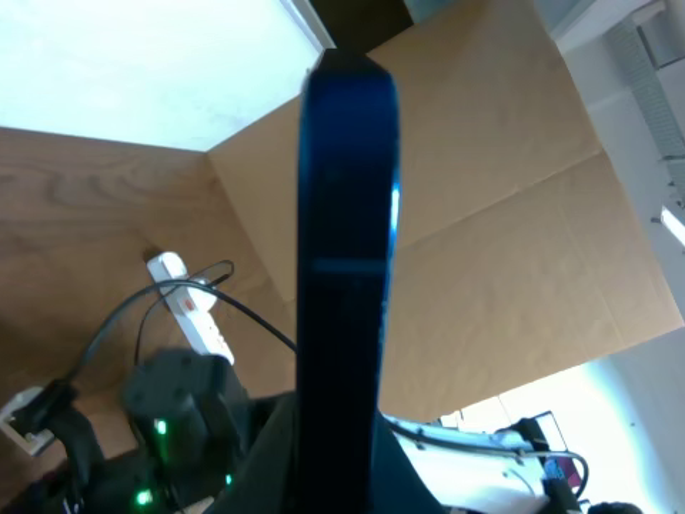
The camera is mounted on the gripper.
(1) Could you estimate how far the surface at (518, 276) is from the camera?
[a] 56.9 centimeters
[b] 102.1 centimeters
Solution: b
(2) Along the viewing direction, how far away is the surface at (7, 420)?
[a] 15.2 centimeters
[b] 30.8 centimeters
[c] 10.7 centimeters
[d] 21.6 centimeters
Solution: b
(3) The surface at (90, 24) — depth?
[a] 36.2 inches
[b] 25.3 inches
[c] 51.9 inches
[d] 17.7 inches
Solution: d
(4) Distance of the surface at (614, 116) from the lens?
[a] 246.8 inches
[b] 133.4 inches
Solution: b
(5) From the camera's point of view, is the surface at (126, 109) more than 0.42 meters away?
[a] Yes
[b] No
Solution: a
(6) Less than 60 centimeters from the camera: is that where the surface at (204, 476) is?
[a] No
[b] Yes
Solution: b
